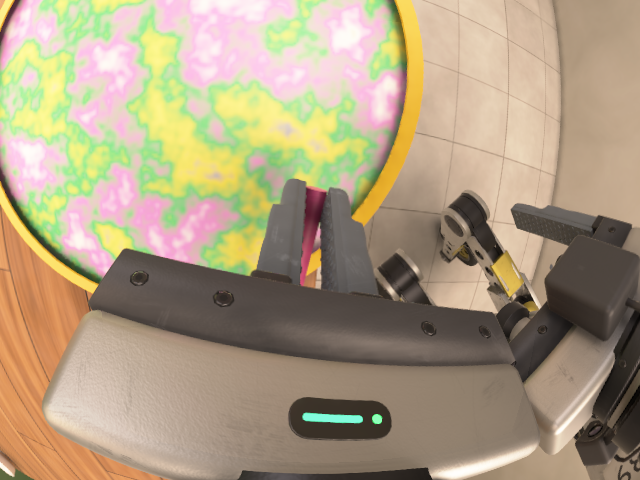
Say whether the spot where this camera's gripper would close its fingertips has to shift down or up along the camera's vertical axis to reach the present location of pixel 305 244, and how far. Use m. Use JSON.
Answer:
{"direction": "down", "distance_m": 0.024}

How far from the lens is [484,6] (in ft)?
2.74

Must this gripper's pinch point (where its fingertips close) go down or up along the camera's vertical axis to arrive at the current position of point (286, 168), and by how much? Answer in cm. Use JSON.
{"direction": "up", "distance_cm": 2.9}

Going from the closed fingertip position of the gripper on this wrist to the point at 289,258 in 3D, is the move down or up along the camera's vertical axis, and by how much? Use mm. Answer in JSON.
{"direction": "down", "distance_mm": 28}

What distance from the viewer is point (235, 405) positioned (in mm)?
40

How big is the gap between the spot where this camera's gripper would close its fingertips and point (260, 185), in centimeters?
6.4

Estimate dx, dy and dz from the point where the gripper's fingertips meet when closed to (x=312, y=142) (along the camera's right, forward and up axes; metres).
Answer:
(-0.002, 0.042, 0.047)

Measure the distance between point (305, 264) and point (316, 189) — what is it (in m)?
0.04

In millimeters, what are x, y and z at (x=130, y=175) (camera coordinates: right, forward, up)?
(-134, 166, 46)

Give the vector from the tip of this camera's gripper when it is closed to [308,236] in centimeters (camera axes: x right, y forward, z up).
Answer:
(-0.3, -0.1, -2.0)

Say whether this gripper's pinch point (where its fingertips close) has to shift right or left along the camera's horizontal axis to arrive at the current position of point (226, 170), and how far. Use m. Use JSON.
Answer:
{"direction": "left", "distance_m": 0.062}

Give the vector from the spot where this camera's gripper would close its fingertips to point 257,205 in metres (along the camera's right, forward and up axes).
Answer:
(-0.043, 0.053, 0.004)

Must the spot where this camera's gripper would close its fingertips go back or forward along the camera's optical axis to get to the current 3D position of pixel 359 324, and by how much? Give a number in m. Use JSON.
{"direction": "back", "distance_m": 0.088}

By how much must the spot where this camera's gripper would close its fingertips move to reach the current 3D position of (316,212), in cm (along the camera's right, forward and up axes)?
(0.2, -0.5, -0.7)

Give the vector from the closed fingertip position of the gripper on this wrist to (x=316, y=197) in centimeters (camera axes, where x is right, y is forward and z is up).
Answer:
(0.2, -0.8, 0.0)

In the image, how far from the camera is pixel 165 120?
15.8 cm

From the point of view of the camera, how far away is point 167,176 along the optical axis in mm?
176

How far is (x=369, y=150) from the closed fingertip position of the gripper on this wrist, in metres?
0.08
